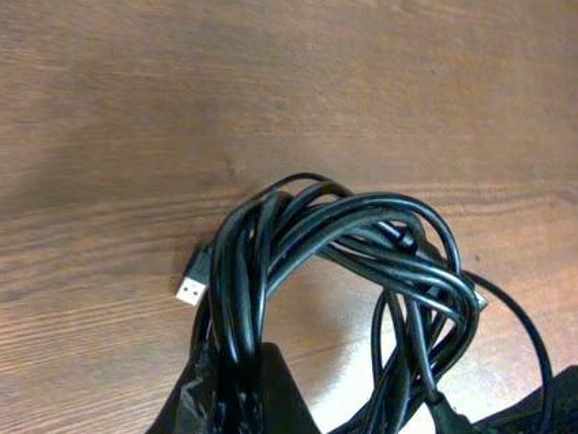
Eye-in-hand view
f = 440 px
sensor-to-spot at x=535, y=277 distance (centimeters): 43.3
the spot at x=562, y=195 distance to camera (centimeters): 47.1
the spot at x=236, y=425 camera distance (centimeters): 7.9
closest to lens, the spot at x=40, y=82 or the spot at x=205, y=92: spot at x=40, y=82
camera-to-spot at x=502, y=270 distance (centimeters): 40.5
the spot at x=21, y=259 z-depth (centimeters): 19.2
